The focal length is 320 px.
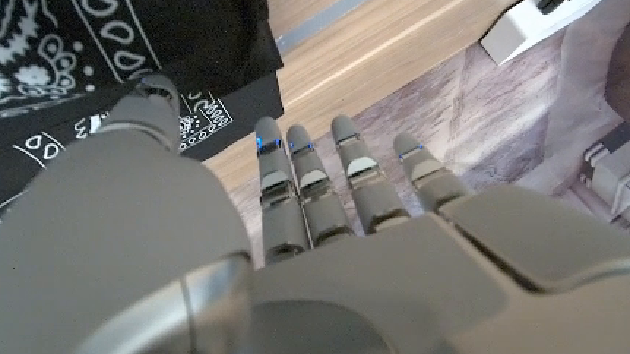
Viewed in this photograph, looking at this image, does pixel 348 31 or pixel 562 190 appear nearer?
pixel 348 31

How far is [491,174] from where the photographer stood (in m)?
0.448

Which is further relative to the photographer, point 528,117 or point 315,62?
point 528,117

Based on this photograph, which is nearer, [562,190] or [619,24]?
[562,190]

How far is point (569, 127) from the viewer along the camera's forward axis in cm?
46.9

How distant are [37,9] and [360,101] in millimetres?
385

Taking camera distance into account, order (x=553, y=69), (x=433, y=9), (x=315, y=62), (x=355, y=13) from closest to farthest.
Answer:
1. (x=355, y=13)
2. (x=315, y=62)
3. (x=433, y=9)
4. (x=553, y=69)

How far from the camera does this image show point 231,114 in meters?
0.263

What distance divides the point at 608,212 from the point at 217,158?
46.4cm

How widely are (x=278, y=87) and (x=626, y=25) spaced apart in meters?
0.548

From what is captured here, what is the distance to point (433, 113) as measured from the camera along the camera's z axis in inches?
19.07

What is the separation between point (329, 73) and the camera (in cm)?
31.1

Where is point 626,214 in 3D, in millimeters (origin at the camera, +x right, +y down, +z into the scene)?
(364, 39, 430)

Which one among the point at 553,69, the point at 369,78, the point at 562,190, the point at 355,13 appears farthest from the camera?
the point at 553,69

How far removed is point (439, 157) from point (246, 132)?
0.278 metres

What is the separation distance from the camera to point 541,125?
1.542 feet

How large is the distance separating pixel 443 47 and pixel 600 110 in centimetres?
22.8

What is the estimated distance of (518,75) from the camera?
1.627 ft

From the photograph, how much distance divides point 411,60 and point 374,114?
0.318ft

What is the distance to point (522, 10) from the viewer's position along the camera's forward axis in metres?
0.437

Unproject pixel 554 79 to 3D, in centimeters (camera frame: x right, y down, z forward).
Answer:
(33.4, -12.8, 49.4)

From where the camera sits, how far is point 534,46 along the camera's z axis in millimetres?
512

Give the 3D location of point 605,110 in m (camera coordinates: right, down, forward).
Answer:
(0.387, -0.084, 0.481)
